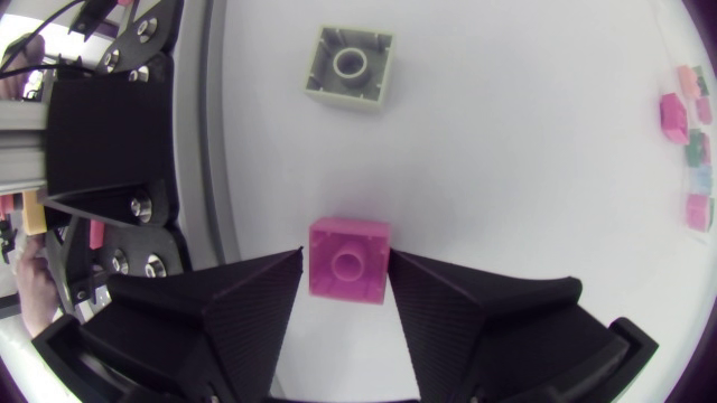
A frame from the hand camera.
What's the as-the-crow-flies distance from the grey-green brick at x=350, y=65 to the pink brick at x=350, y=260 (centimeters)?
The distance of the grey-green brick at x=350, y=65 from the pink brick at x=350, y=260 is about 8.6 cm.
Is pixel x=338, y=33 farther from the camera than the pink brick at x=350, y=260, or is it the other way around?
In this photo, of pixel x=338, y=33 and the pink brick at x=350, y=260, the more distant one is the pink brick at x=350, y=260.
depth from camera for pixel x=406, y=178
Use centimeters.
From where the picture was taken, pixel x=406, y=178 is about 11.3 cm away.
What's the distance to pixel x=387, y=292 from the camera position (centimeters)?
Pixel x=387, y=292 sits 11.9 cm from the camera.
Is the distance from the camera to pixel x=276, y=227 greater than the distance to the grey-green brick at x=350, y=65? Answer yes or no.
yes
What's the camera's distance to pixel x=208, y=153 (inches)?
From where the picture was taken, pixel x=208, y=153 is about 4.5 in away.
